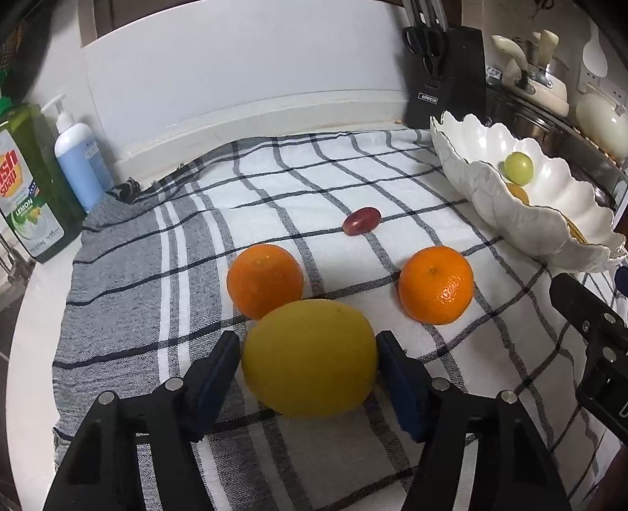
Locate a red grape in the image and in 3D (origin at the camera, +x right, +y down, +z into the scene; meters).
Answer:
(361, 220), at (0.038, -0.028, 0.196)

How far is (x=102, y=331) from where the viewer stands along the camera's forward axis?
139mm

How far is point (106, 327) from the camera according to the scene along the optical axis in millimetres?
142

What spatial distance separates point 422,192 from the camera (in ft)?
0.818

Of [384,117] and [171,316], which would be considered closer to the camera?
[171,316]

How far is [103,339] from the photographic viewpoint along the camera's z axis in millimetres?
134

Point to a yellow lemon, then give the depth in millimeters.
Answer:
(310, 358), 90 millimeters

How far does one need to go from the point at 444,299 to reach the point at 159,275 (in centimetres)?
20.5

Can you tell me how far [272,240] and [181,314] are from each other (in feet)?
0.299

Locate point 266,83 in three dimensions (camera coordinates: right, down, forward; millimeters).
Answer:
(-70, -263, 315)

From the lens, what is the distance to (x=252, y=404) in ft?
0.381

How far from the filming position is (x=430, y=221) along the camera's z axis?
0.215m

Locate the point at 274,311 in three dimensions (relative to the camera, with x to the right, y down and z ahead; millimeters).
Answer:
(-17, 25, 108)

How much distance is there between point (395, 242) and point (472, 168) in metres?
0.094

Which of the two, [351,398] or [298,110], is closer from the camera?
[351,398]

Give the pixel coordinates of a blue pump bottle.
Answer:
[78, 159]

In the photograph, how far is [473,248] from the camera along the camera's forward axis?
7.54 inches

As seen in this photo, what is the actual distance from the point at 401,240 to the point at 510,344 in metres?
0.120

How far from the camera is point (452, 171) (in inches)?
8.08

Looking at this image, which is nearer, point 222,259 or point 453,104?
point 222,259
